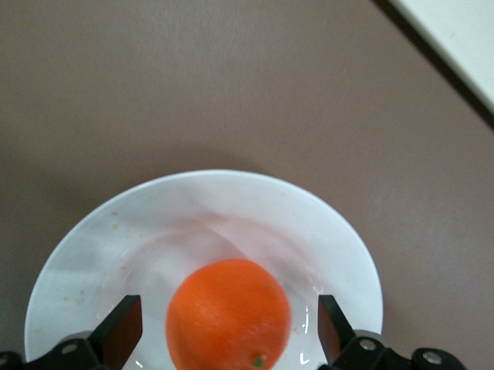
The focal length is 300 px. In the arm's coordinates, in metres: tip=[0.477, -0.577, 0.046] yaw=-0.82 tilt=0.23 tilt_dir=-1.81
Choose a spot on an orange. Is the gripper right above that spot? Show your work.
Orange: at (228, 314)
Spot straight below the gripper: (230, 301)
Offset right in the image: about -0.002 m
Offset up in the image: about 0.002 m
Image right, in the arm's axes = (cos(yaw), sin(yaw)) = (cos(-0.82), sin(-0.82)) = (0.682, -0.731)
Image up, in the arm's axes = (-sin(yaw), cos(yaw)) = (0.731, 0.682)
Move = offset right * image right + offset up * image up = -0.002 * (0.682, -0.731) + 0.002 * (0.731, 0.682) = (0.000, 0.003) m
New position = tip + move = (0.477, -0.577) + (0.000, 0.003) = (0.477, -0.574) m
Length of the move = sqrt(0.000^2 + 0.003^2) = 0.003 m
Lined up (within 0.02 m)? 0.003 < 0.02, so yes
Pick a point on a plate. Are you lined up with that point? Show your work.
Plate: at (154, 230)
Spot straight below the gripper: (230, 301)
Offset right in the image: about -0.044 m
Offset up in the image: about 0.029 m
Image right, in the arm's axes = (cos(yaw), sin(yaw)) = (cos(-0.82), sin(-0.82)) = (0.682, -0.731)
Image up, in the arm's axes = (-sin(yaw), cos(yaw)) = (0.731, 0.682)
Move = offset right * image right + offset up * image up = -0.044 * (0.682, -0.731) + 0.029 * (0.731, 0.682) = (-0.009, 0.052) m
New position = tip + move = (0.477, -0.577) + (-0.009, 0.052) = (0.468, -0.525) m
Length of the move = sqrt((-0.009)^2 + 0.052^2) = 0.053 m
Lined up (within 0.02 m)? 0.053 >= 0.02, so no
